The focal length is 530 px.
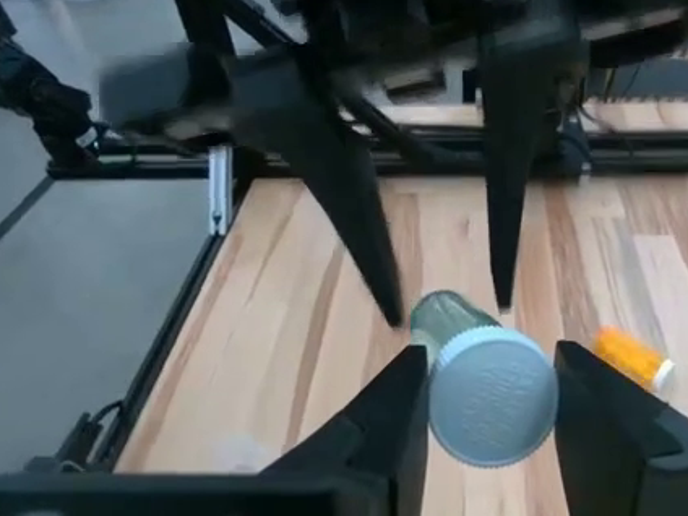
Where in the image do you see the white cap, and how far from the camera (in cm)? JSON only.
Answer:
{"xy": [495, 395], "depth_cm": 9.2}

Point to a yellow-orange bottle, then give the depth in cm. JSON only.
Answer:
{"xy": [636, 356], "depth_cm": 41.4}

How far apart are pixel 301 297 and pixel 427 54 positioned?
0.404m

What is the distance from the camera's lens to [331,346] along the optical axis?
49.6cm

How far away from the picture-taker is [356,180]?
0.544ft

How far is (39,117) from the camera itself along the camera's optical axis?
68.9 centimetres

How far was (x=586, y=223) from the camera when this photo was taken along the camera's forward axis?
1.846 feet

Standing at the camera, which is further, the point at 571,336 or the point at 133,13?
the point at 133,13

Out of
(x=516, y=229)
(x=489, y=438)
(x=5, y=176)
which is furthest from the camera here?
(x=5, y=176)

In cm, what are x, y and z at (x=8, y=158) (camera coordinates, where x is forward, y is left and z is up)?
(244.9, 139.6, 41.8)

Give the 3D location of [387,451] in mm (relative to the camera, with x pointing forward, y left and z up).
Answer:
(65, -5, -24)

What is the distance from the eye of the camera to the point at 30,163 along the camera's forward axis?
7.845ft

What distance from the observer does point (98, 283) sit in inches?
69.80

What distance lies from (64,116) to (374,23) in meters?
0.651

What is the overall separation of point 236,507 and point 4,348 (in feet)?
6.099

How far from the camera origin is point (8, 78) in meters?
0.651

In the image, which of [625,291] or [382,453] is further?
[625,291]

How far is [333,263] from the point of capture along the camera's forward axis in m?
0.579

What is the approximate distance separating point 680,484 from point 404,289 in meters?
0.492
